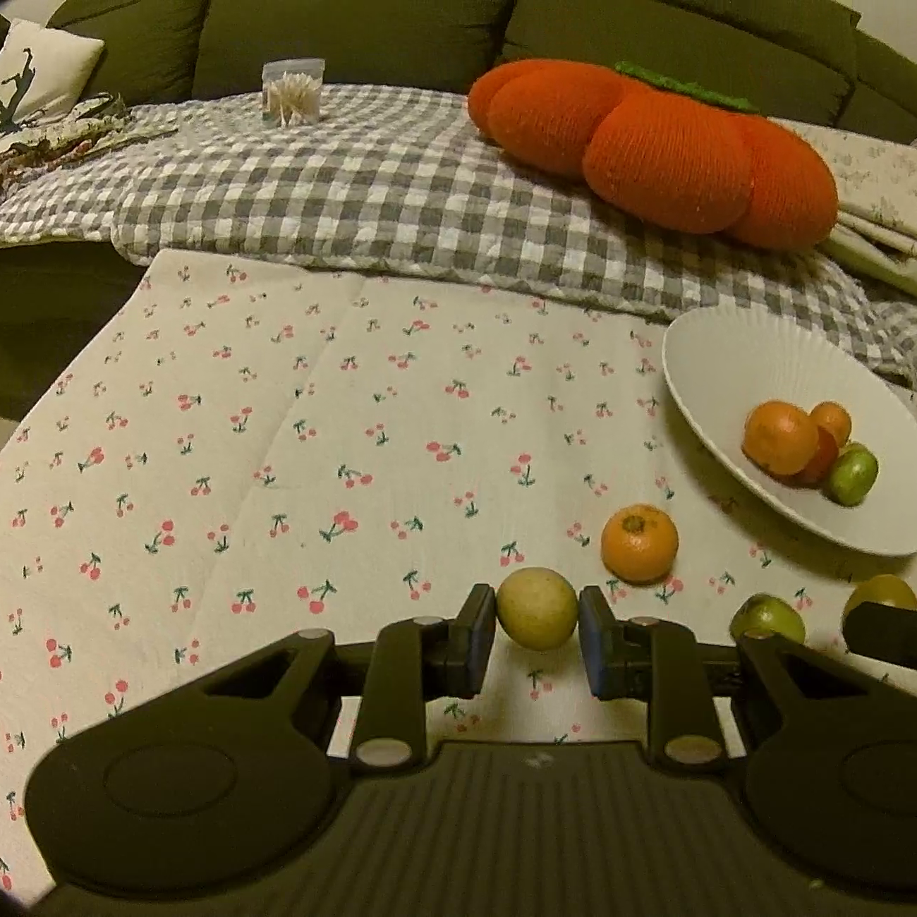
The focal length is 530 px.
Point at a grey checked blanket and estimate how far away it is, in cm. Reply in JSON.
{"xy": [397, 186], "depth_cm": 34.8}
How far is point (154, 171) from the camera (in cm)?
32.1
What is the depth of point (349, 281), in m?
0.346
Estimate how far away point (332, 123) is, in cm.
43.3
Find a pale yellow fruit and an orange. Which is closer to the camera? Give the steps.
Pale yellow fruit: at (538, 609), depth ≈ 15.1 cm
Orange: at (640, 536), depth ≈ 22.1 cm
Depths: 15.1 < 22.1
Closer: pale yellow fruit
